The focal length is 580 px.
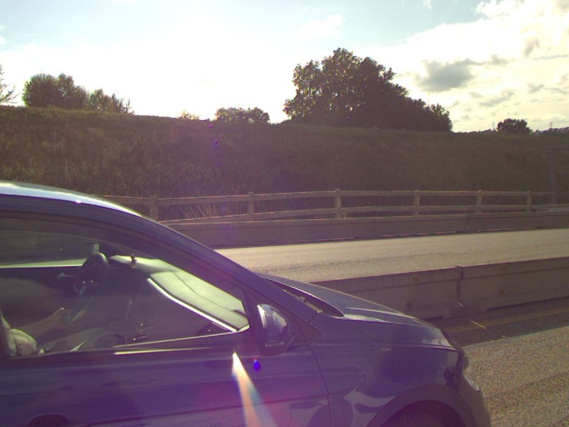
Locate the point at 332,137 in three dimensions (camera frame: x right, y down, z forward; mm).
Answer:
(5395, -8453, 67157)

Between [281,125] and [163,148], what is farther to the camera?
[281,125]

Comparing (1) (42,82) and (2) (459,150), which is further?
(2) (459,150)

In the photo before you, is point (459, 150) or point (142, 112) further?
point (459, 150)

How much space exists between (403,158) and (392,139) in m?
4.85

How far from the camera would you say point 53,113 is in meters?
49.1

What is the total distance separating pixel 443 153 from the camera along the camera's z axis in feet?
254

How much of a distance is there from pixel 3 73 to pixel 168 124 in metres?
20.4

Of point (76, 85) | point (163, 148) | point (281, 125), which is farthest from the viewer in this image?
point (281, 125)

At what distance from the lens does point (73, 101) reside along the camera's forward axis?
194 feet

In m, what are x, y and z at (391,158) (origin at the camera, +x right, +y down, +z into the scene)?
(12.45, -6.38, 69.58)

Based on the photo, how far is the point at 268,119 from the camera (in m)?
65.4

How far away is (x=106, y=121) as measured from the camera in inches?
2025

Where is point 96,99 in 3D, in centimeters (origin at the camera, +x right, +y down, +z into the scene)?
(-2193, -1274, 6438)

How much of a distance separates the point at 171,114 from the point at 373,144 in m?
25.6

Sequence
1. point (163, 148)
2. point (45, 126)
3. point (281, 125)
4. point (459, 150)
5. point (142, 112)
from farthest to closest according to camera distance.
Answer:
1. point (459, 150)
2. point (281, 125)
3. point (142, 112)
4. point (163, 148)
5. point (45, 126)

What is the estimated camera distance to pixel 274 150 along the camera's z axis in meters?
58.6

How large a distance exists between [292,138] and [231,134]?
25.1 feet

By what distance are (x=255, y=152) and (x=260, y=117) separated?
26.4 ft

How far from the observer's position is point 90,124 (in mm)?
49292

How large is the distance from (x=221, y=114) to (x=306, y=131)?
13.4 m

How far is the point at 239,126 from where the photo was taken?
61.4 metres

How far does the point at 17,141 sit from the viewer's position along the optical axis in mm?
43504
